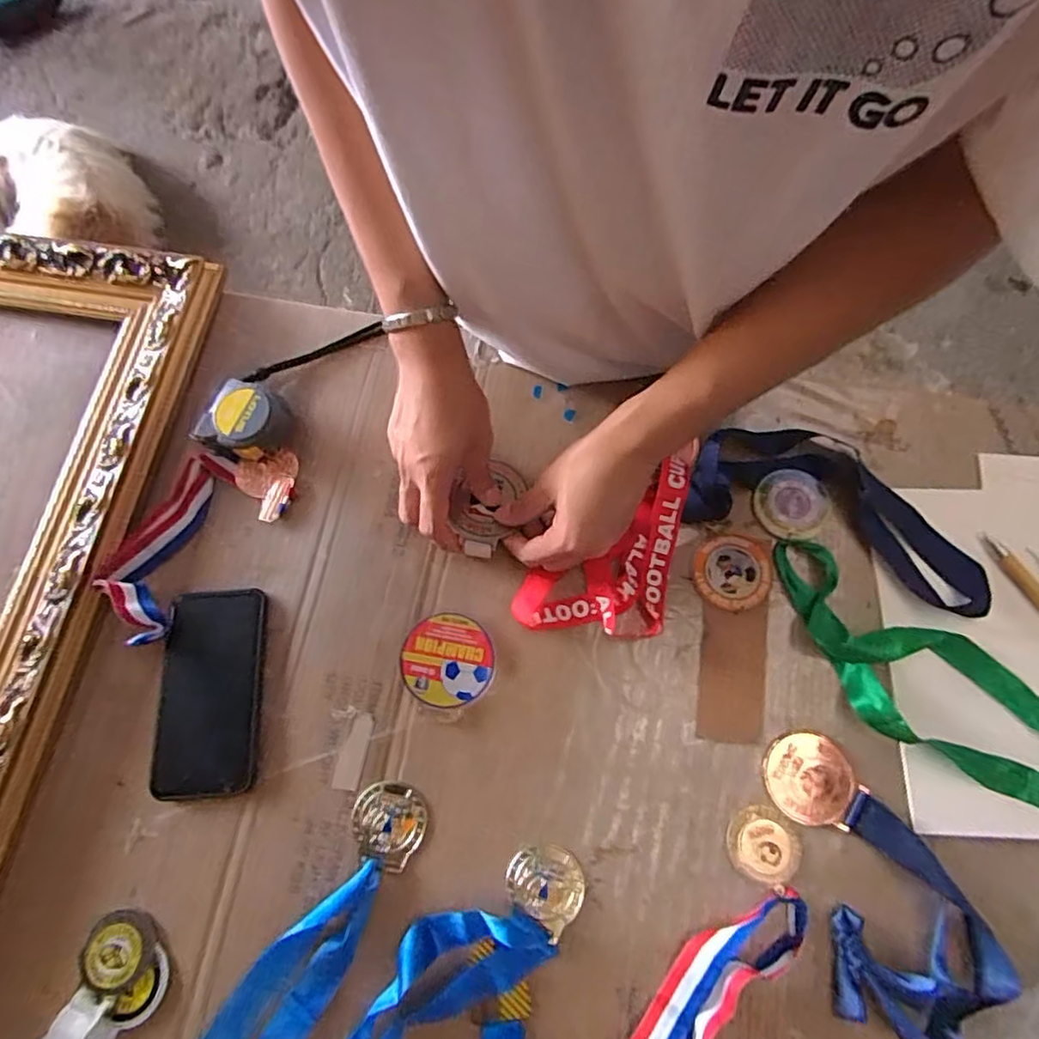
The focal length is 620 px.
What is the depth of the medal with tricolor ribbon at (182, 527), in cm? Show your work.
Edge pixels: (290, 451), (122, 622)
Actual size parallel to the image plane ~ 19.3 cm
Apparent size = sqrt((290 - 122)**2 + (622 - 451)**2) = 240 px
Distance from the camera = focal length * actual size / apparent size = 620 * 19.3 / 240 = 49.9 cm
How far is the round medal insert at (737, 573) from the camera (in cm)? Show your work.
Edge pixels: (692, 573), (773, 573)
Actual size parallel to the image plane ~ 6.5 cm
Apparent size = 773 - 692 = 81 px
Distance from the camera = focal length * actual size / apparent size = 620 * 6.5 / 81 = 49.8 cm
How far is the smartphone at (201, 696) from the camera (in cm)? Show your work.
Edge pixels: (216, 592), (201, 799)
Actual size parallel to the image plane ~ 15.7 cm
Apparent size = sqrt((216 - 201)**2 + (799 - 592)**2) = 208 px
Distance from the camera = focal length * actual size / apparent size = 620 * 15.7 / 208 = 46.8 cm
